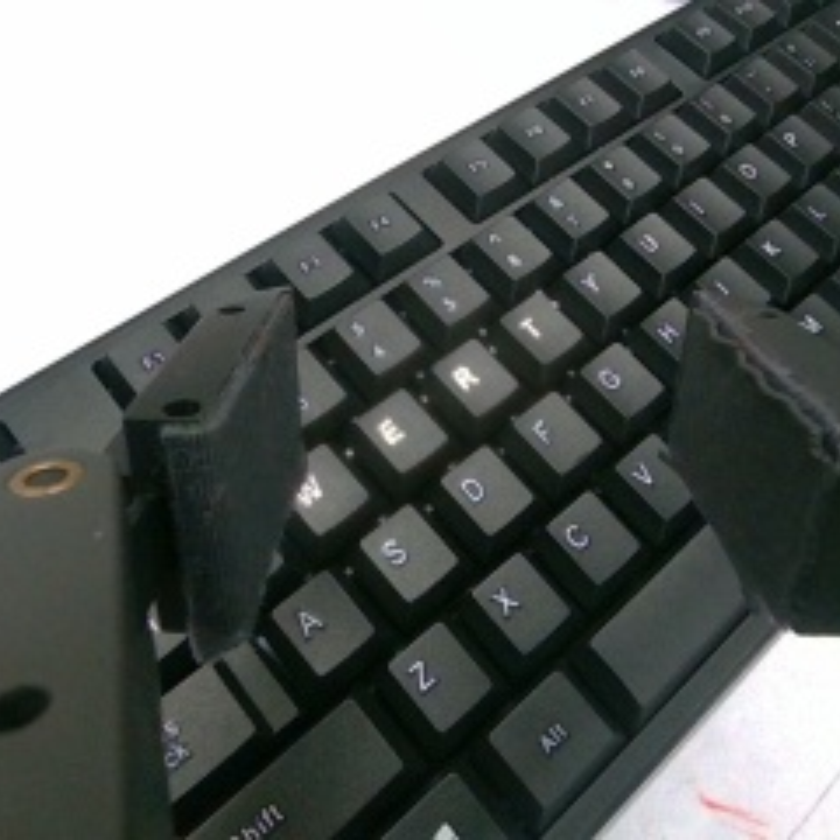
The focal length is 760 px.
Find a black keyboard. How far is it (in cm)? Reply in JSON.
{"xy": [512, 631], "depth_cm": 13.0}
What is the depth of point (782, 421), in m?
0.08
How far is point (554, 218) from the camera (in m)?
0.17
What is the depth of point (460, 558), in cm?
13.6
